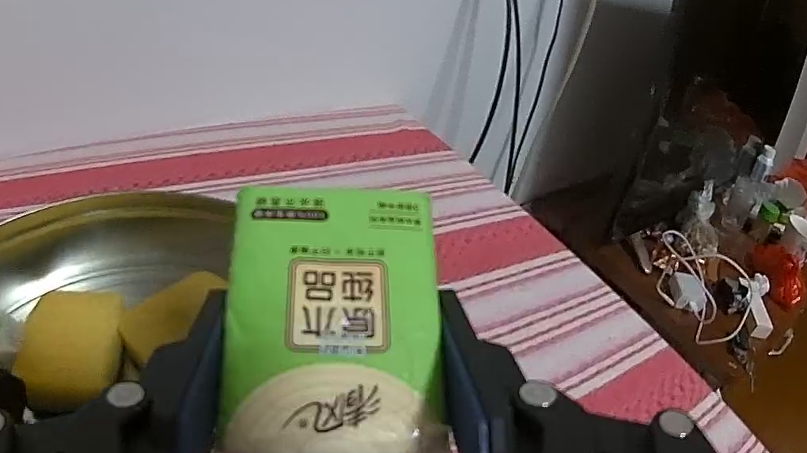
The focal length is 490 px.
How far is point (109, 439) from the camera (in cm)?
6.6
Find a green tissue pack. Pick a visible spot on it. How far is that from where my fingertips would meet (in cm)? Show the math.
Where the fingertips would meet: at (336, 307), depth ≈ 12.9 cm
Green tissue pack: at (331, 311), depth ≈ 10.7 cm
Ahead = object depth - fingertip depth = 10.7 - 12.9 = -2.2 cm
Right of the fingertips ≈ -0.1 cm
Down from the fingertips ≈ -0.5 cm
Distance = √(ahead² + right² + down²) = √((-2.2)² + (-0.1)² + (-0.5)²) = 2.3 cm
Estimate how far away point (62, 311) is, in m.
0.23
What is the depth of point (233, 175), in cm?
42.9
